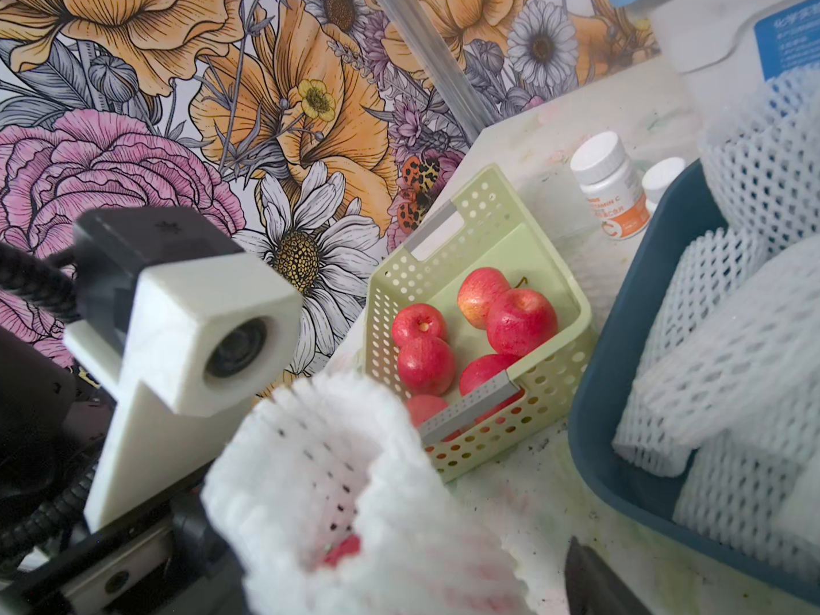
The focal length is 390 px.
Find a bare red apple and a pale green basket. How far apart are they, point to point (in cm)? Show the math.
Bare red apple: at (419, 321), depth ≈ 42.8 cm
Pale green basket: at (499, 239), depth ≈ 49.2 cm
Gap across the image ≈ 14.2 cm
Depth gap = 49.2 − 42.8 = 6.4 cm
Total distance = √(gap across the image² + depth gap²) = √(14.2² + 6.4²) = 15.6 cm
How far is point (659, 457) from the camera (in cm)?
20.9
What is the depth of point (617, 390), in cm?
23.6
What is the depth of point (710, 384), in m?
0.161
